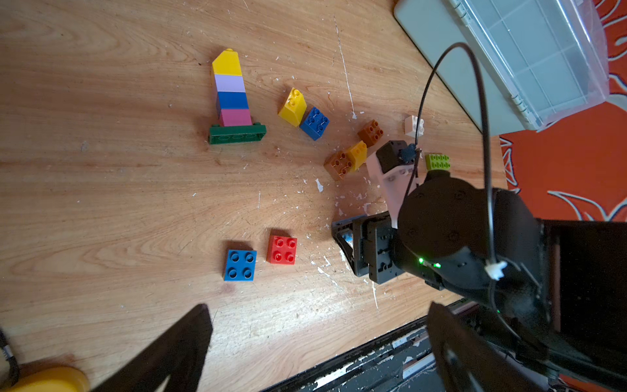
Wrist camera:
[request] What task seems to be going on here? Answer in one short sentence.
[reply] Toy bricks seem to be being sorted or assembled on a table.
[request] Check which of the small yellow brick seen at x=358, y=154 and the dark green flat brick seen at x=237, y=135 is farther from the camera.
[reply] The farther one is the small yellow brick.
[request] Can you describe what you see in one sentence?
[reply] Colorful toy bricks, some of them joined in a row on a green base, lie on a wooden surface beside a black robotic arm, with a clear-lidded plastic case and a red patterned cloth at the upper right.
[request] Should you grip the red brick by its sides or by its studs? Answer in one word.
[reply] Sides
[request] Is the distance from the camera to the dark blue brick seen at x=314, y=122 greater than the distance to the spot at x=361, y=133?
[reply] no
